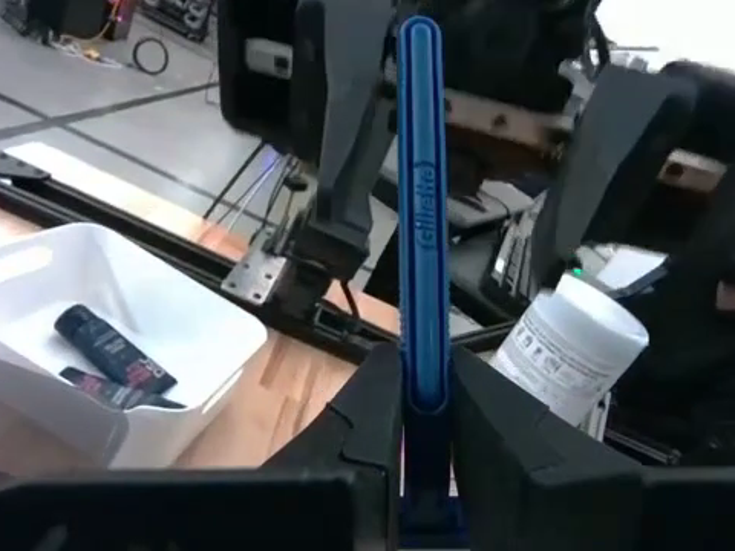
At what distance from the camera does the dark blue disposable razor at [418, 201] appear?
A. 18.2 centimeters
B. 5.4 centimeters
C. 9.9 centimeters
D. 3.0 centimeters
C. 9.9 centimeters
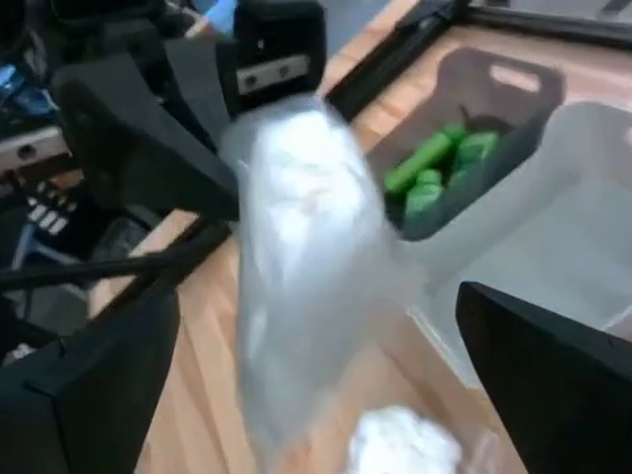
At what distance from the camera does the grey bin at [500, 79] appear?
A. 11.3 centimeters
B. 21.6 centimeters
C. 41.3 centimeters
C. 41.3 centimeters
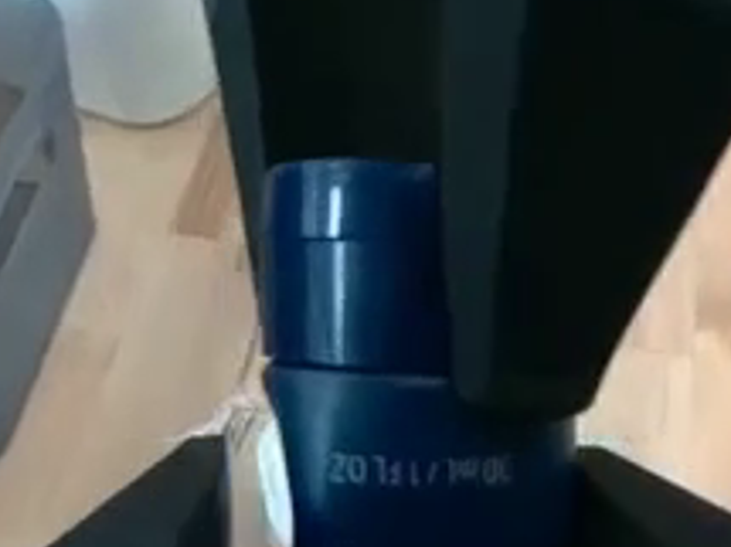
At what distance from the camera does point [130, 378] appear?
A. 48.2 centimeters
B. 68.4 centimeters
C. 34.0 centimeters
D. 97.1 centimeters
C. 34.0 centimeters
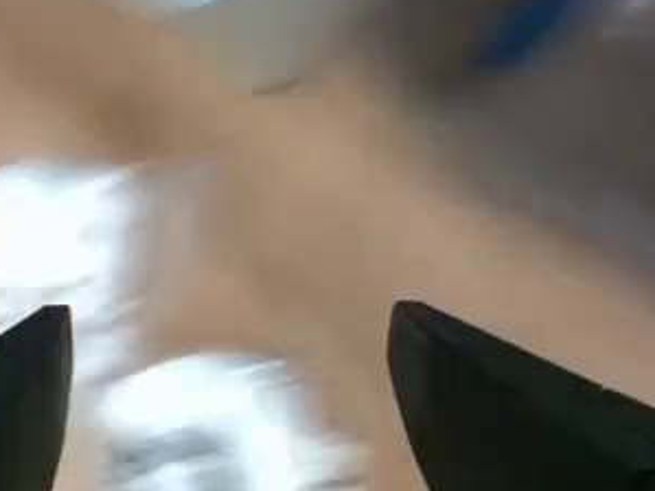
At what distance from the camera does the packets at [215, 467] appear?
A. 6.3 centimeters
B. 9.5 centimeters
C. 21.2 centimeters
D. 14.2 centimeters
C. 21.2 centimeters
